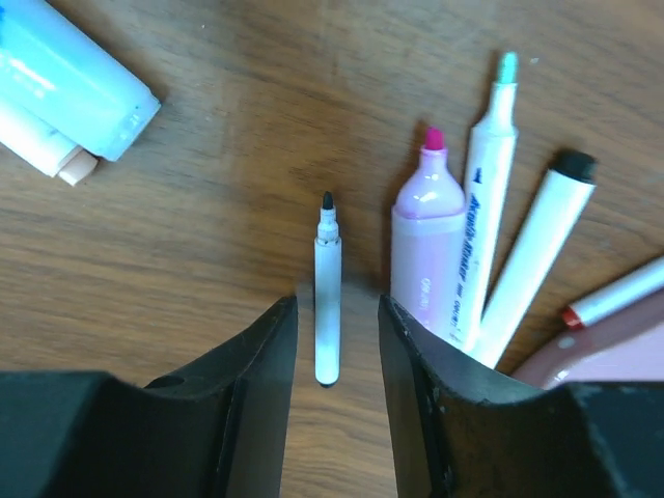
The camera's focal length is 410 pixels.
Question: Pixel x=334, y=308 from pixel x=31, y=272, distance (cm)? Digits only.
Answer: 10.5

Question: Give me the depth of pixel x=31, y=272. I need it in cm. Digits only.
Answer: 13.8

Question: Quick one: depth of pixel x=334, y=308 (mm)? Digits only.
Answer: 151

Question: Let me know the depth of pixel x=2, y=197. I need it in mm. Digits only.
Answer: 123

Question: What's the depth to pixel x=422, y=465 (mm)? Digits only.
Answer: 70

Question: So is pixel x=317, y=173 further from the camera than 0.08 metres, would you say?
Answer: yes

